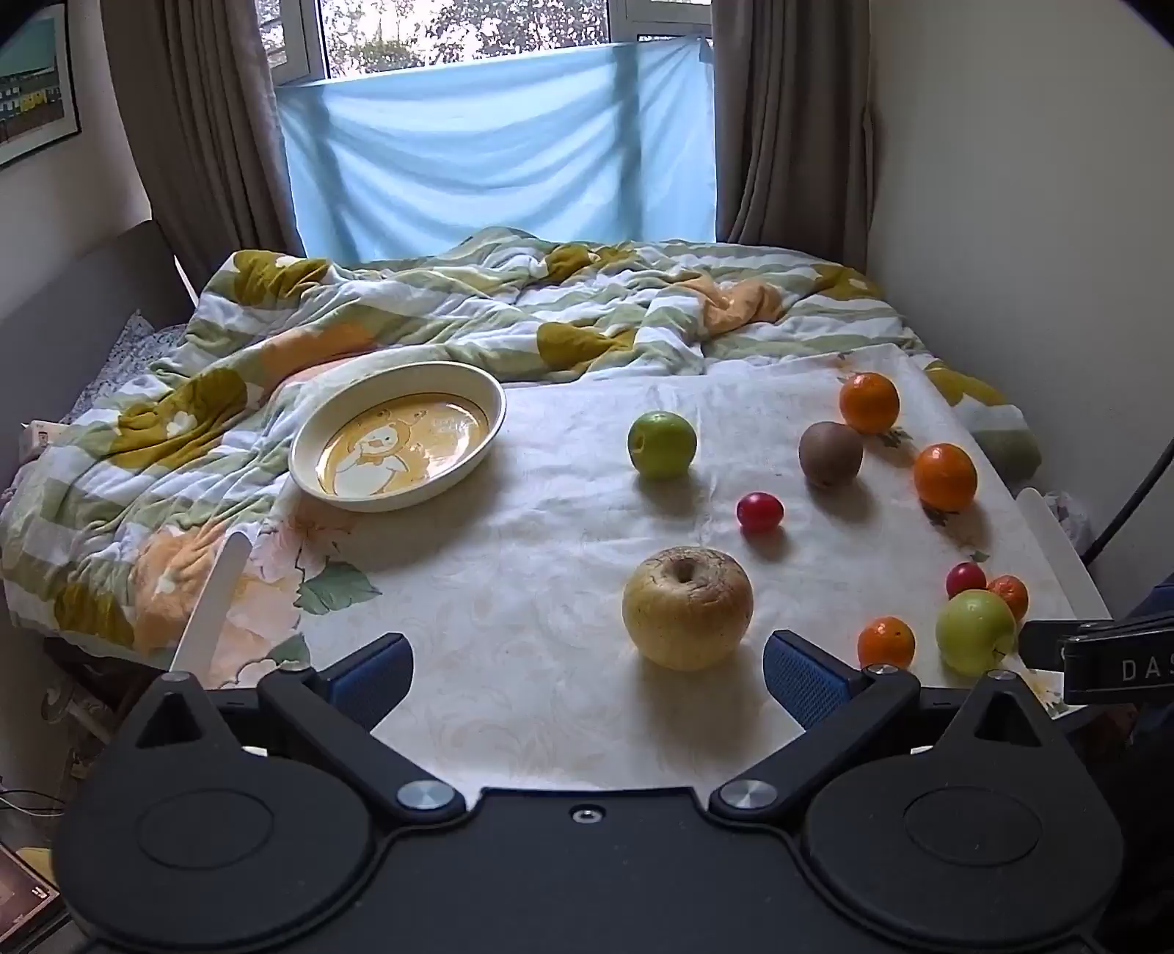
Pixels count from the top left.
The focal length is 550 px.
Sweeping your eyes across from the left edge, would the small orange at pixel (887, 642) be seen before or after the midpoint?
after
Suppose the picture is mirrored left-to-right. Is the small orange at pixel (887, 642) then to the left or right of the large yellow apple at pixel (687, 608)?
left
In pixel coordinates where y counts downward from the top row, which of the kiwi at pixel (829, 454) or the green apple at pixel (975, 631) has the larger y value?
the green apple
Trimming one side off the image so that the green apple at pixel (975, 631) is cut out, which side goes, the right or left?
right
